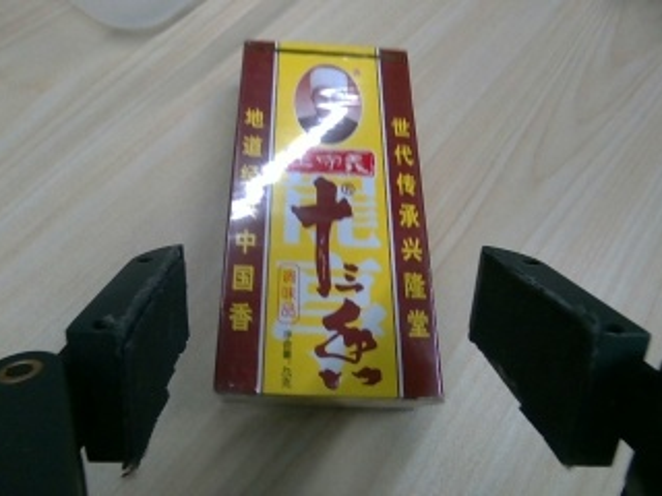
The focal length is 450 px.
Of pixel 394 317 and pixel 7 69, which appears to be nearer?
pixel 394 317

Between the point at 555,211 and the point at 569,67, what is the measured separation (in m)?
0.08

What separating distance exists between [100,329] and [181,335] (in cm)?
3.2

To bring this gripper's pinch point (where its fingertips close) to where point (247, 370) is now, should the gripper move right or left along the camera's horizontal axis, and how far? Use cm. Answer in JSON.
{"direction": "left", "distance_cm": 2.1}

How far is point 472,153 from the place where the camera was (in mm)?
182

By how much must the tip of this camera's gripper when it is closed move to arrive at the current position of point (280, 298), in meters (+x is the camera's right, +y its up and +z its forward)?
(-0.013, -0.006, 0.005)

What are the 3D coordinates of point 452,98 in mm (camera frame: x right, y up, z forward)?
(50, 63, 192)

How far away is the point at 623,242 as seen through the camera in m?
0.18

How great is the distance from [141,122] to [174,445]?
0.12 metres

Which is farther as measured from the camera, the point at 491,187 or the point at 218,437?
the point at 491,187

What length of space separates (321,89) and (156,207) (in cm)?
6.9

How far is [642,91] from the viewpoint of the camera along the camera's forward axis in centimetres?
20.9

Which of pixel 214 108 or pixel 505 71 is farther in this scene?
pixel 505 71

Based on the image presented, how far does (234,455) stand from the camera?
12.7 cm

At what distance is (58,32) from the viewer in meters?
0.17

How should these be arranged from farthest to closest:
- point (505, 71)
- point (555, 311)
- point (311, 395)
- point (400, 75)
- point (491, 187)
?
point (505, 71) → point (491, 187) → point (400, 75) → point (311, 395) → point (555, 311)

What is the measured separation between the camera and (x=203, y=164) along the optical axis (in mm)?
162

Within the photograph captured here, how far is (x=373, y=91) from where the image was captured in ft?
0.50

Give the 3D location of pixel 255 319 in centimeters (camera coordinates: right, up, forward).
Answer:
(-2.0, -1.9, 11.7)

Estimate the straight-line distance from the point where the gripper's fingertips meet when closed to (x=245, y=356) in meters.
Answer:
0.03

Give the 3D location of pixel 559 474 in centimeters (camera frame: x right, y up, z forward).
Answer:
(6.8, -6.8, 13.9)

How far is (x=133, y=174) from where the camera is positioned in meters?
0.16

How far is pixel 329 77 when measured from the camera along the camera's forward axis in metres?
0.15

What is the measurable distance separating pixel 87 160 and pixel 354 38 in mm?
122

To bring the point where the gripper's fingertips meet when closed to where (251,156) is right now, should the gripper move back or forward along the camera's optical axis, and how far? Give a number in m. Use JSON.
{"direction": "forward", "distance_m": 0.022}

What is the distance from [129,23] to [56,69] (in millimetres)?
35

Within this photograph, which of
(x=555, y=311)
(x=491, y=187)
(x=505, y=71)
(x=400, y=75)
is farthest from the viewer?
(x=505, y=71)
